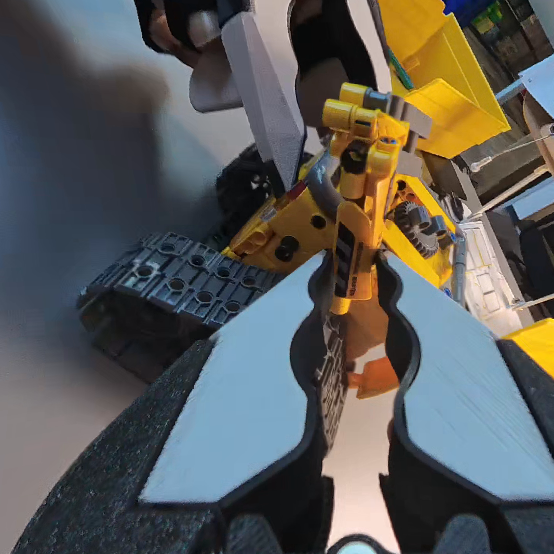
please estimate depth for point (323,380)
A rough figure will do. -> 16 centimetres.
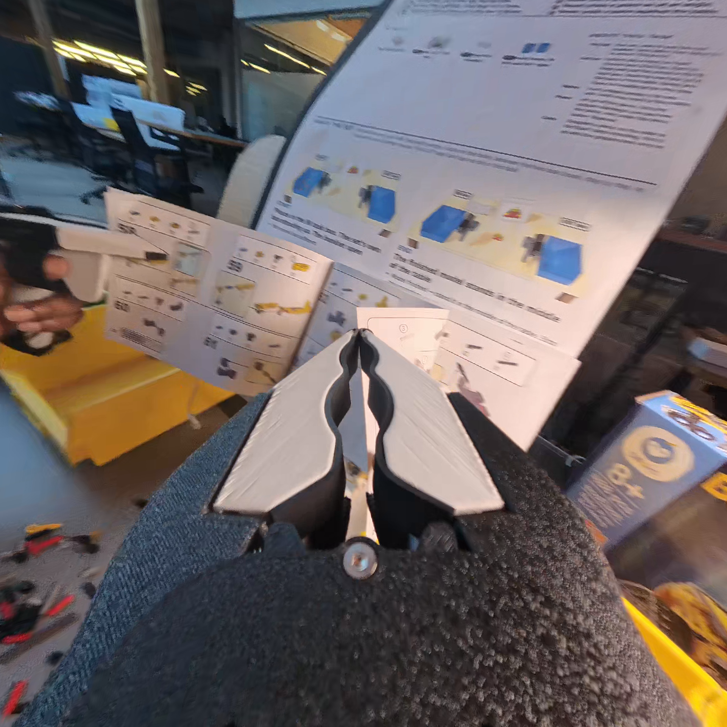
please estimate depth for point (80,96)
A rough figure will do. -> 435 centimetres.
